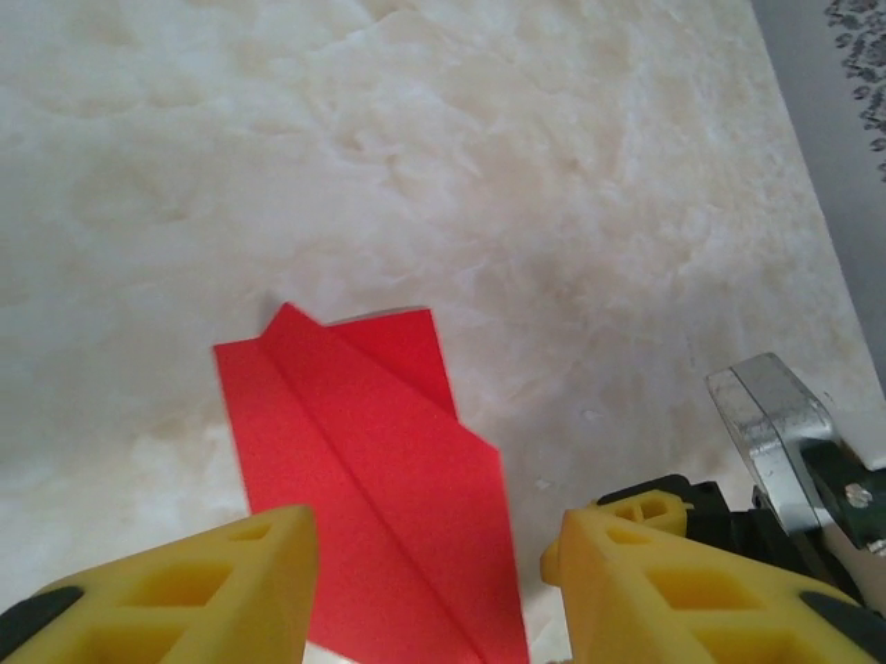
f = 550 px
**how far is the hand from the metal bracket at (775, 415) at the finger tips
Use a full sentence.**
The gap between the jaw tips and the metal bracket at (775, 415) is about 112 mm.

